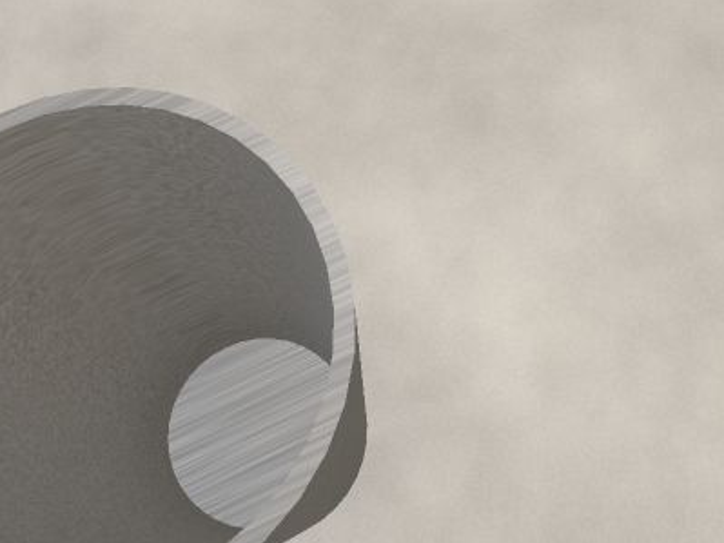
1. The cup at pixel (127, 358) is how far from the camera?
8.3 in
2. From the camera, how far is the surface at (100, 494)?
7.4 in
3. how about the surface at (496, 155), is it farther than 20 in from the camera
no
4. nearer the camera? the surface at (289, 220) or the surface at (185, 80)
the surface at (289, 220)
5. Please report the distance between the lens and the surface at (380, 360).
9.4 in
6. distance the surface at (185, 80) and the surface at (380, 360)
4.2 in
